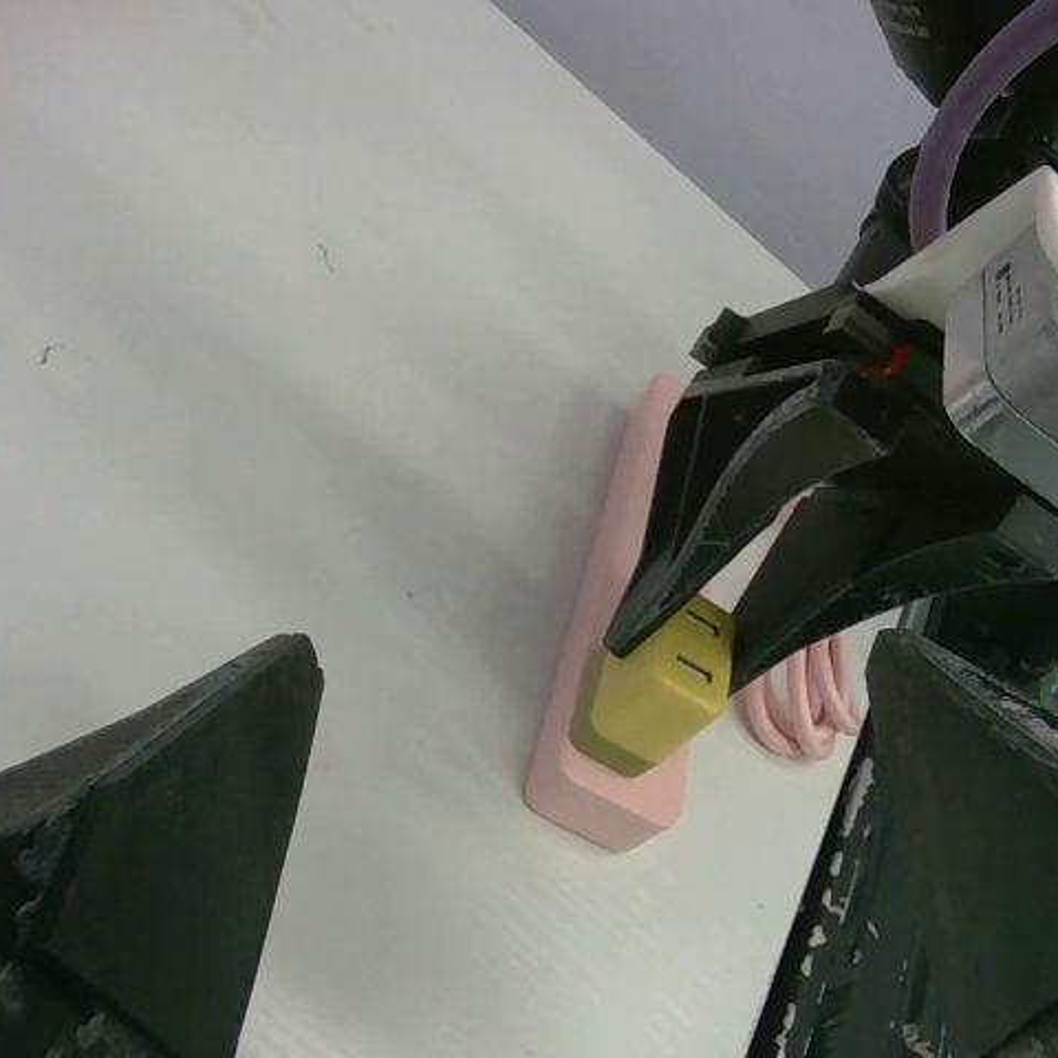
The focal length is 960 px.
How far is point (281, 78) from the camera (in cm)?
47.5
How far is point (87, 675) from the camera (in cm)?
24.6
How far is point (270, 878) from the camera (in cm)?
12.7
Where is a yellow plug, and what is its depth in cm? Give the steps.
Position in the image: (651, 704)
Opposite edges: (571, 739), (731, 650)
Apparent size = √((731 - 571)² + (739 - 650)²) = 183 px
Real size ≈ 5.3 cm
Depth = focal length · real size / apparent size = 960 · 5.3 / 183 = 27.8 cm
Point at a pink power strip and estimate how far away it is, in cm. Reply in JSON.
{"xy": [613, 810], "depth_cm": 28.3}
